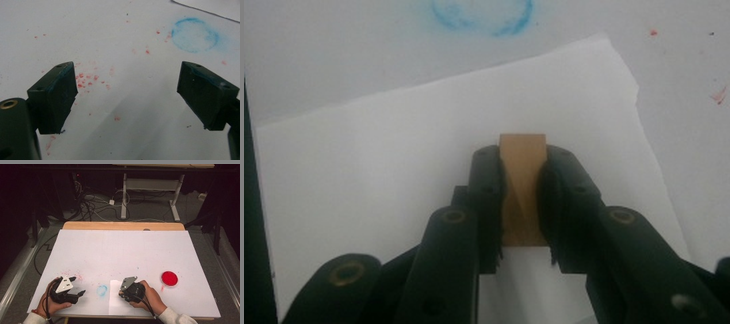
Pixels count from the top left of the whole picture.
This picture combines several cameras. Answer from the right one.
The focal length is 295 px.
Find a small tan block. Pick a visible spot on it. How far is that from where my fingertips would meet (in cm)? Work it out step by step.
Where the fingertips would meet: at (519, 180), depth: about 11.2 cm
Small tan block: at (522, 186), depth: about 9.3 cm
Ahead = object depth - fingertip depth = 9.3 - 11.2 = -1.9 cm
Right of the fingertips: about -0.1 cm
Down from the fingertips: about 0.1 cm
Total distance = sqrt(ahead^2 + right^2 + down^2) = sqrt((-1.9)^2 + (-0.1)^2 + 0.1^2) = 1.9 cm
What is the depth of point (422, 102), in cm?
12.1
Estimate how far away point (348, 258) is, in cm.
6.3
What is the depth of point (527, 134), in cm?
9.6
